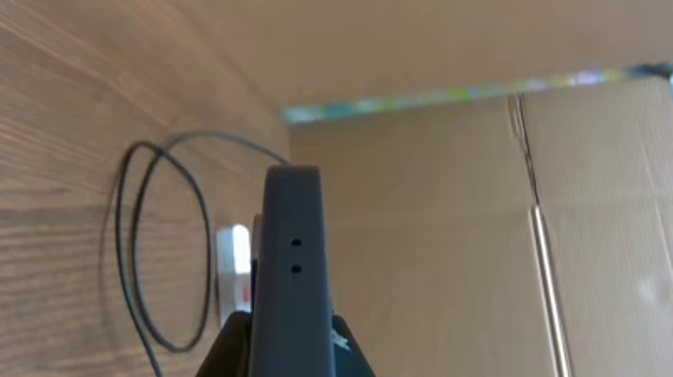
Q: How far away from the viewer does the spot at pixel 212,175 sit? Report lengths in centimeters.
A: 66.2 cm
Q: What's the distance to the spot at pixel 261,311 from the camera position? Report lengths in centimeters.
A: 7.6 cm
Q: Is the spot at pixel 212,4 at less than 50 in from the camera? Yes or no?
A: Yes
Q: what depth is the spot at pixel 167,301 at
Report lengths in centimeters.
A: 51.3 cm
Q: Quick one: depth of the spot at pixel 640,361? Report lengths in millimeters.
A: 921 mm
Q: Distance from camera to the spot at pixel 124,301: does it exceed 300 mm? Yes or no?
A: Yes
